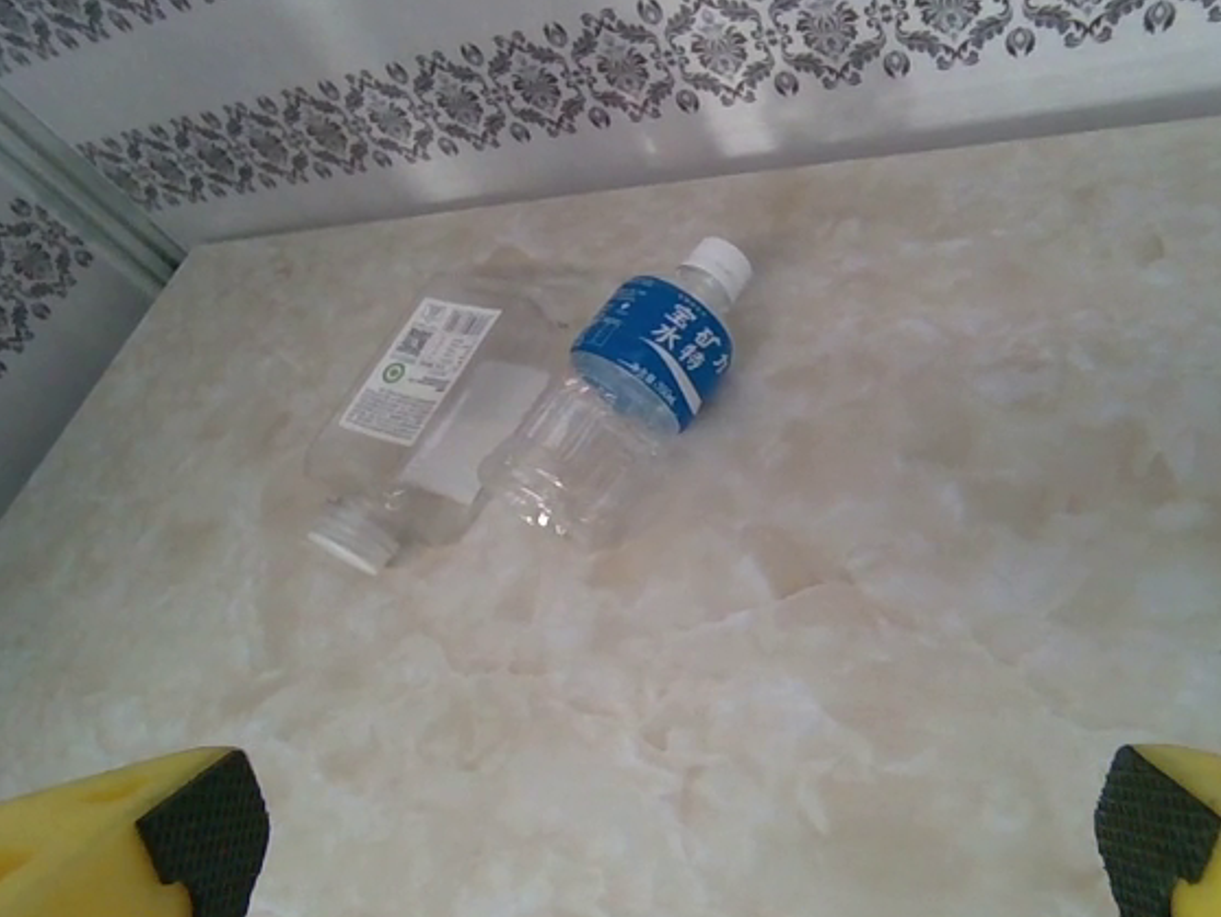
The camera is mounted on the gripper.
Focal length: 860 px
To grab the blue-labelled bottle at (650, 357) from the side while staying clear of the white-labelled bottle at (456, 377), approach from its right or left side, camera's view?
right

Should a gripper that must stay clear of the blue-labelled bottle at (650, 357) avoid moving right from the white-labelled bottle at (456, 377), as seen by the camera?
yes

